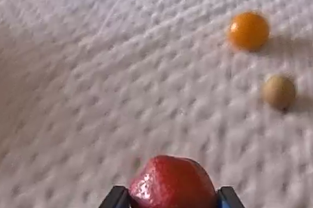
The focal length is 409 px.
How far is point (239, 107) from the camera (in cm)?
28.3
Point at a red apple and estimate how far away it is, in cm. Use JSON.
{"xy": [173, 199], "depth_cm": 14.3}
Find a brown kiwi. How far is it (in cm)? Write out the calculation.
Position in the image: (279, 92)
Edge pixels: (265, 81), (295, 103)
Span in pixels = sqrt((295 - 265)^2 + (103 - 81)^2) = 37 px
Actual span ≈ 2.6 cm
Depth = focal length * actual span / span in pixels = 409 * 2.6 / 37 = 28.7 cm
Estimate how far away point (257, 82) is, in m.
0.301
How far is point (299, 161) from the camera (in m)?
0.236
